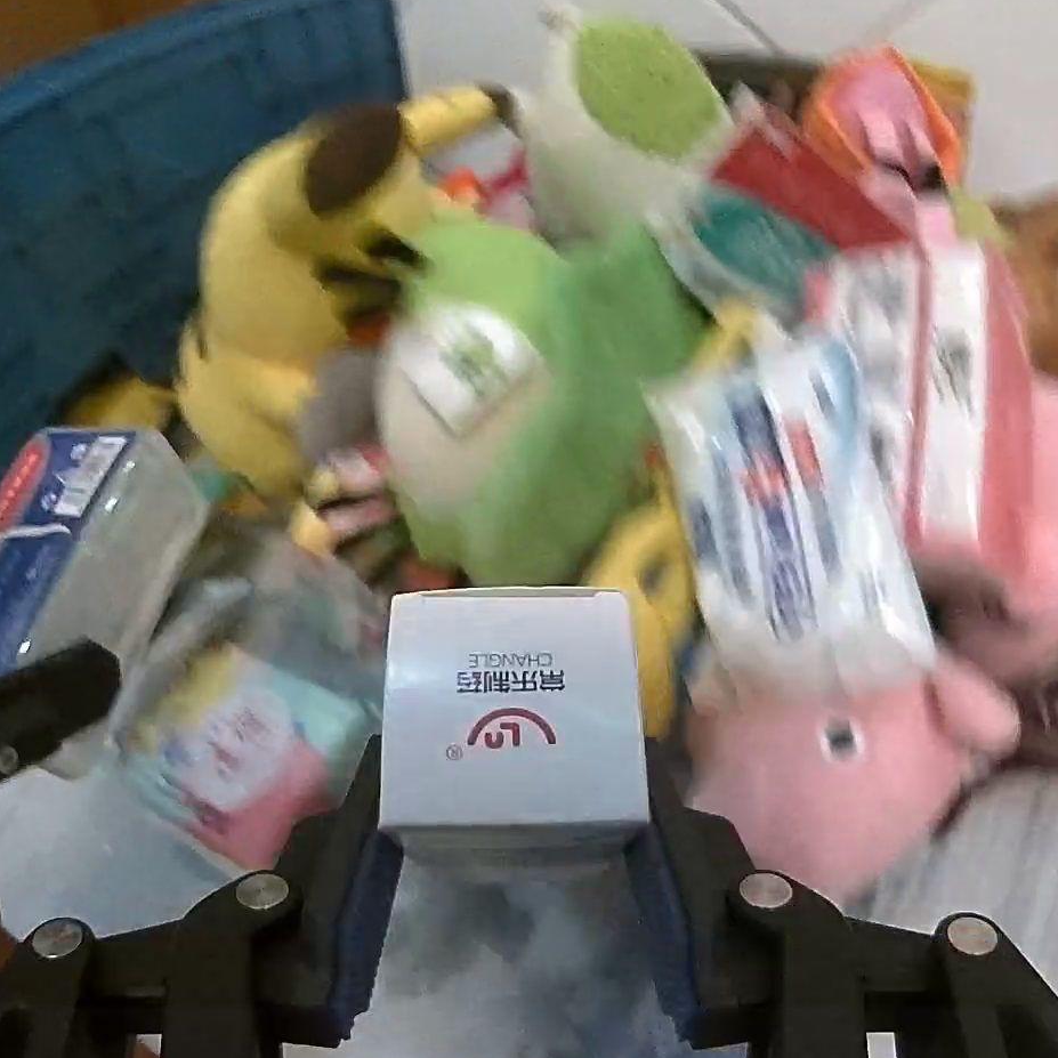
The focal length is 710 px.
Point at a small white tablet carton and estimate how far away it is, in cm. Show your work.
Location: (513, 718)
Endpoints: (382, 721), (640, 721)
Size in the image = 640 - 382 = 258 px
Physical size ≈ 3.6 cm
Distance from the camera = focal length * physical size / size in the image = 710 * 3.6 / 258 = 9.9 cm
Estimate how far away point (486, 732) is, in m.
0.095
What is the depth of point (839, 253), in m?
0.252
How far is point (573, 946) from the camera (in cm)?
24.4
